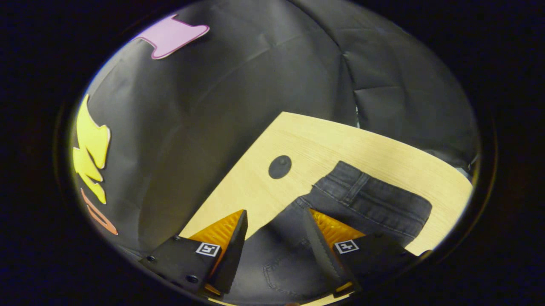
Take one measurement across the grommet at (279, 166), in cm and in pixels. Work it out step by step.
True size ≈ 5.5 cm
Edge pixels: (270, 176), (289, 157)
Apparent size = √((289 - 270)² + (176 - 157)²) = 27 px
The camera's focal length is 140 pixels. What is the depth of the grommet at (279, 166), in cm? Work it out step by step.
Depth = focal length · true size / apparent size = 140 · 5.5 / 27 = 28.5 cm
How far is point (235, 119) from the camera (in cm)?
34.2
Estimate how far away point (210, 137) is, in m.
0.32
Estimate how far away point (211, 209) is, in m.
0.32
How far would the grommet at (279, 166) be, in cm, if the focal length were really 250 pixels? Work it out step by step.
Depth = focal length · true size / apparent size = 250 · 5.5 / 27 = 50.9 cm
